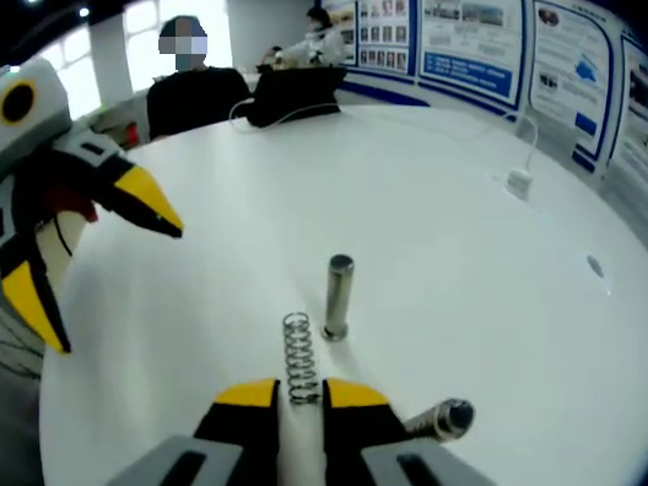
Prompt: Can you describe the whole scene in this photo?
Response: A robot gripper reaches over a white table, with a coiled metal spring at its fingertips and two metal cylindrical parts nearby. Another gripper is visible on the left. In the background, people are near the far side of the table, and posters line the wall on the right.

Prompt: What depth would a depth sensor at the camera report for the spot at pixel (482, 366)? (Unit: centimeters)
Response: approx. 12.6 centimeters

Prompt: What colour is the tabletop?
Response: The tabletop is white.

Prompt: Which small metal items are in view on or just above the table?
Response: There is a coiled spring, an upright pin and another cylindrical metal part.

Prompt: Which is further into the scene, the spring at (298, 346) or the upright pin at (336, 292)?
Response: the spring

